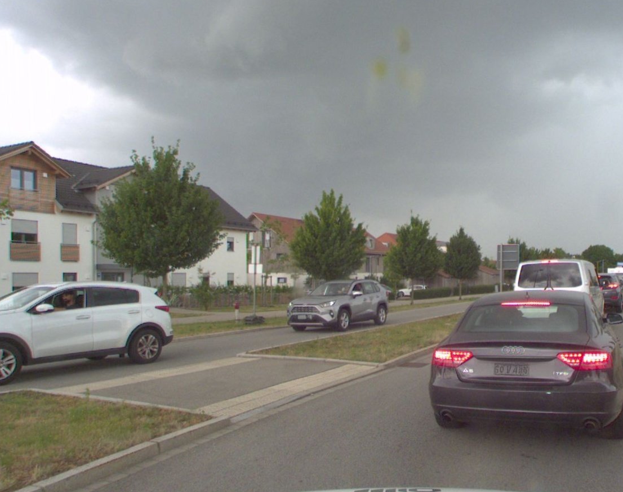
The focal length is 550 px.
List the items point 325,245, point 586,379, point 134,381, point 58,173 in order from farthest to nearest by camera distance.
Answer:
point 58,173 → point 325,245 → point 134,381 → point 586,379

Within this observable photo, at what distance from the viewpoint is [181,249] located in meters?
20.7

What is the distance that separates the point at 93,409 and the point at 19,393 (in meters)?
1.91

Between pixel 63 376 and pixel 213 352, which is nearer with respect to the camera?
pixel 63 376

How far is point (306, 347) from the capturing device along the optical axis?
12441 millimetres

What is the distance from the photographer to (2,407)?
280 inches

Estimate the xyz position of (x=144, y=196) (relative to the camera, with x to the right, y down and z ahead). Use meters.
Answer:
(-5.86, -1.71, 21.05)

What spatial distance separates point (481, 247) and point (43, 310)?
46.4m

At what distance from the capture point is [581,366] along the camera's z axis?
4180mm

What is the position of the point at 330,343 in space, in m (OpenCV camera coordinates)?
(0.52, 2.30, 12.97)

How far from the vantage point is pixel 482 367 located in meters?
4.57

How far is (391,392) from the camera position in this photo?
24.4 ft

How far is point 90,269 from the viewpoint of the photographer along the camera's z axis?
35.8 m

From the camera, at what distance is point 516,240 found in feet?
234

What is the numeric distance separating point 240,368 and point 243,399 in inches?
105

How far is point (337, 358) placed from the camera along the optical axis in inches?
406

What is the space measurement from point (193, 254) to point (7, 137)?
16.6 m

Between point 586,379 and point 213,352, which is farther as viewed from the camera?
point 213,352

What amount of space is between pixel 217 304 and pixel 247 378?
100ft

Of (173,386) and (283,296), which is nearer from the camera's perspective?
(173,386)

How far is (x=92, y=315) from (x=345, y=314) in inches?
333

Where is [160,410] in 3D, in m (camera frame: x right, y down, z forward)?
(-1.70, 1.90, 6.56)

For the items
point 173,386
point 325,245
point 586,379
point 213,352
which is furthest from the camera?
point 325,245
